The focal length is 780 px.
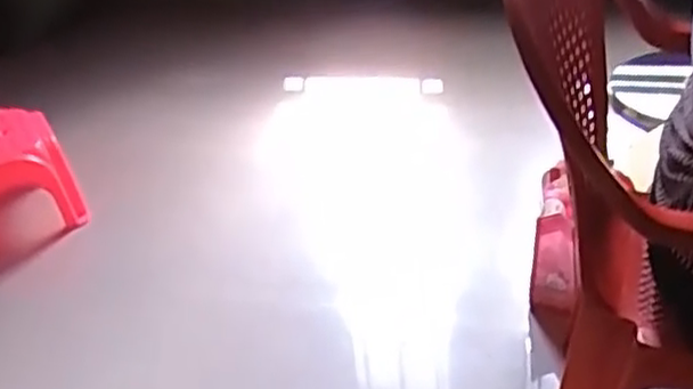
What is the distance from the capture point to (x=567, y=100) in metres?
0.938

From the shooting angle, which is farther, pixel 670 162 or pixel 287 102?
pixel 287 102

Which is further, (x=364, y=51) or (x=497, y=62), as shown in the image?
(x=364, y=51)

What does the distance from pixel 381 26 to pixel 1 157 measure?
1.380 metres

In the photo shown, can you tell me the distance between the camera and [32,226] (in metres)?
1.742

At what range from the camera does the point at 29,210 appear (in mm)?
1716

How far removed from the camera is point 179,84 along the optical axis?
2.663 m

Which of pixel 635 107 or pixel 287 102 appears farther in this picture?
pixel 287 102

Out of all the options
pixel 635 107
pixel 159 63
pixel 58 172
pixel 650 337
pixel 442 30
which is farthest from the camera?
pixel 159 63

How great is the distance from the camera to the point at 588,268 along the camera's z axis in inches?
37.90

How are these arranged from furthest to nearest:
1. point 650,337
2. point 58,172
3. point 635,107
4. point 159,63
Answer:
point 159,63, point 635,107, point 58,172, point 650,337

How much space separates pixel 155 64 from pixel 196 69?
0.220m

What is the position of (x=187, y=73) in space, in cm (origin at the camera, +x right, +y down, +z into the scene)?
(-53.3, -40.6, 263.2)

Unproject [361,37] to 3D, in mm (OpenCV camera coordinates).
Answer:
(55, -554, 2748)

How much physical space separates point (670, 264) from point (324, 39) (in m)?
2.127

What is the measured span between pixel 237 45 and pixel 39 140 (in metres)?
0.976

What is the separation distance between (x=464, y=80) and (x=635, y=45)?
53.9 cm

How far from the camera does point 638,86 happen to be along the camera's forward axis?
7.190 feet

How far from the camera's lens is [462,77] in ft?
8.254

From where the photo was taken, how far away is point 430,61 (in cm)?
254.6

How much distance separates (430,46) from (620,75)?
0.587 metres

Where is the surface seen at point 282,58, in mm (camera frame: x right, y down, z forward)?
(-219, -462, 2664)

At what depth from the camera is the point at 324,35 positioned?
277.4 centimetres
